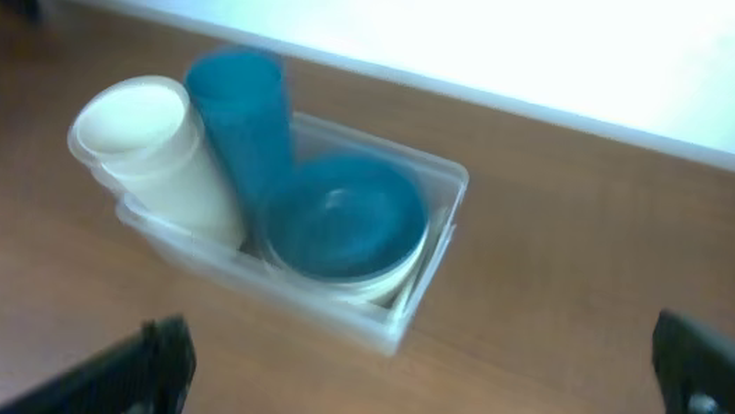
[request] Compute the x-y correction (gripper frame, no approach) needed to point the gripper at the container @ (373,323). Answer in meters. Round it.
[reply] The sideways and vertical offset from the gripper's axis to the container @ (373,323) is 0.03 m to the left and 0.20 m down.
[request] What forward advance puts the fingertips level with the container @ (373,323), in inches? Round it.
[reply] Around 9 in forward.
